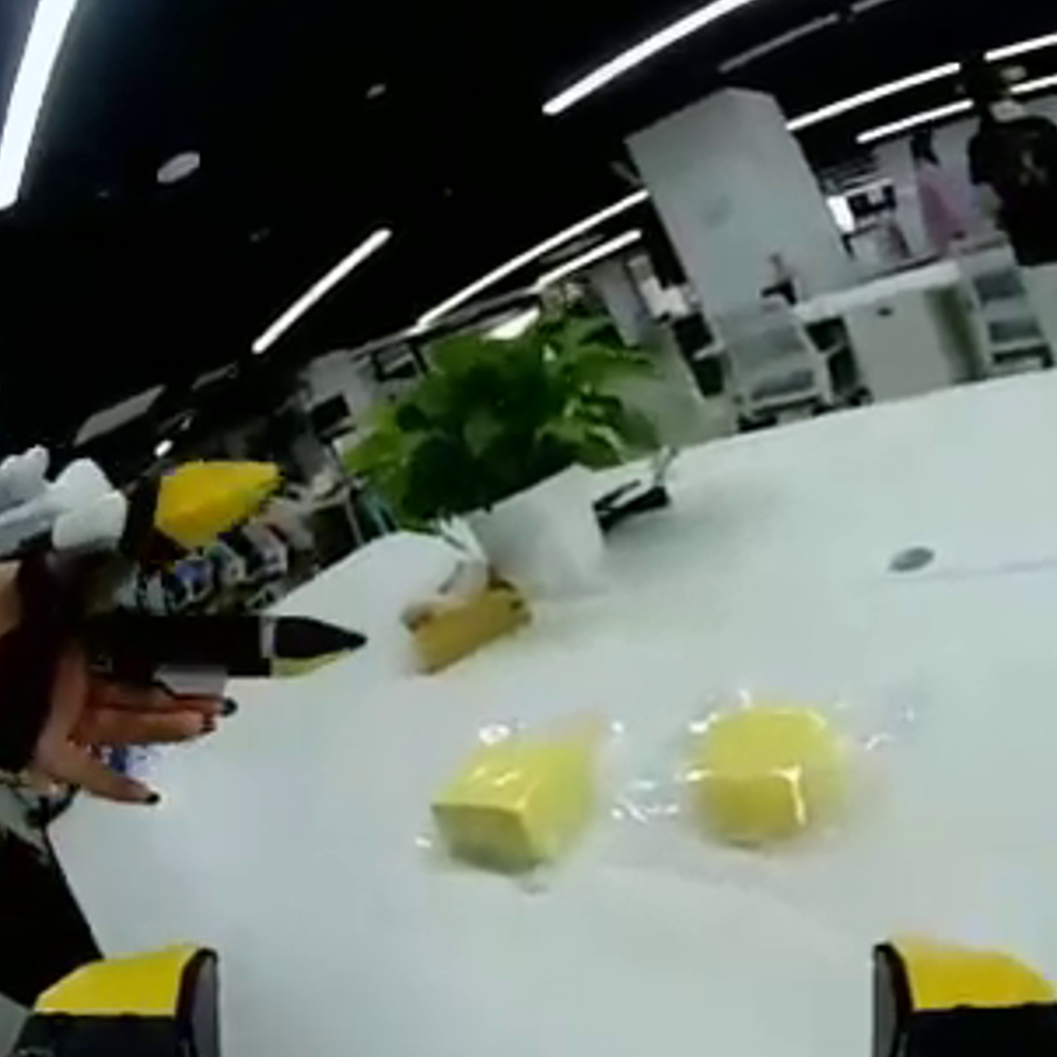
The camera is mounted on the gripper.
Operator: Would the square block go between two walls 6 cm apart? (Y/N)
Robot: N
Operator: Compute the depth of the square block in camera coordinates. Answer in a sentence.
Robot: That's 42.0 cm.
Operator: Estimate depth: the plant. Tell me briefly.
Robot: About 77.0 cm.
